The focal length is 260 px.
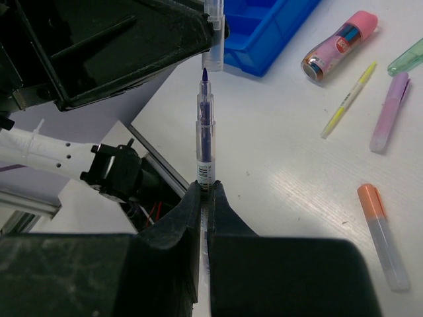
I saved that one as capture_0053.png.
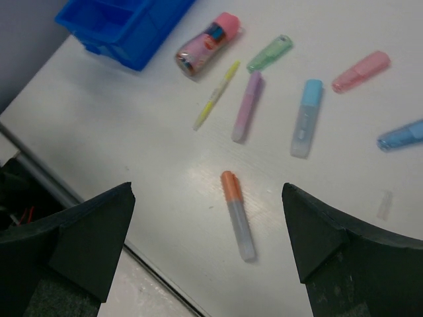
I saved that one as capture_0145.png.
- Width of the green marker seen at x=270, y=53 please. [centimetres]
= 3
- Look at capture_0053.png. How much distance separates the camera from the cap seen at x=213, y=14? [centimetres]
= 11
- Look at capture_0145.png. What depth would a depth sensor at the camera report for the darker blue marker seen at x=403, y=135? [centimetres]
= 31
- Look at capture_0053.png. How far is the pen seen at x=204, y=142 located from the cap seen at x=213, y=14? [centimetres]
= 6
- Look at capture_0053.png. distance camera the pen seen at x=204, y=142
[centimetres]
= 13
